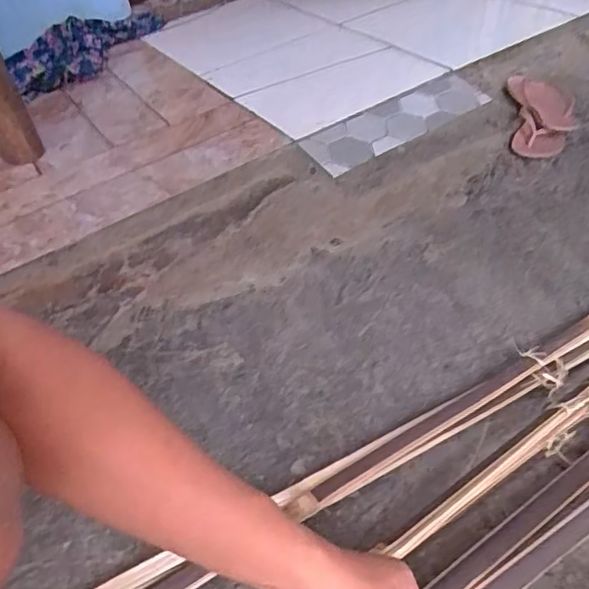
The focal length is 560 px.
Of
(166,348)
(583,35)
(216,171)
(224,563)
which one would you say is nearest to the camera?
(224,563)

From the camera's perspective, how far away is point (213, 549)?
354 millimetres

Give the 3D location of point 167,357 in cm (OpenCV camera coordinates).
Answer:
(-17.5, 8.7, 77.1)

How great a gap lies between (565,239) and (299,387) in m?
0.490

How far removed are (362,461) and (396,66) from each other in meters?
0.880

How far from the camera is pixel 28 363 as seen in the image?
0.304 metres

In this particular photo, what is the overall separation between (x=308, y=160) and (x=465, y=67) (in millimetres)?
429

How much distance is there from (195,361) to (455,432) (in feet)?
1.149

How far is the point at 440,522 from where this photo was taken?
0.532m

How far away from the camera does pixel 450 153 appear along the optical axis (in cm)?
103.0

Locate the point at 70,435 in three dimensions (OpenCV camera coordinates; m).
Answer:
(-0.127, 0.080, 0.317)

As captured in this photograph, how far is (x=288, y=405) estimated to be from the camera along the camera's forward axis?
0.692 metres

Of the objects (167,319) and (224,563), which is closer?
(224,563)

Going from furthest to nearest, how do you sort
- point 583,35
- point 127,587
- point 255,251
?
1. point 583,35
2. point 255,251
3. point 127,587

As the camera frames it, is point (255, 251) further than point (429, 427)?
Yes

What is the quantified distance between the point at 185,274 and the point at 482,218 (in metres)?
0.494

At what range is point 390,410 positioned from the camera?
678 millimetres

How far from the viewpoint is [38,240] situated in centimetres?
94.2

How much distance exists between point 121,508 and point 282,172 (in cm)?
79.5

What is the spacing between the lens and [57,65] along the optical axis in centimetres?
135.4

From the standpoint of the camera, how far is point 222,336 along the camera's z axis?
30.99 inches

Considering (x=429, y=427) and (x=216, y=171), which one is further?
(x=216, y=171)

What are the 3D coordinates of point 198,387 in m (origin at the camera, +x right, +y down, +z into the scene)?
(-0.127, 0.122, 0.737)
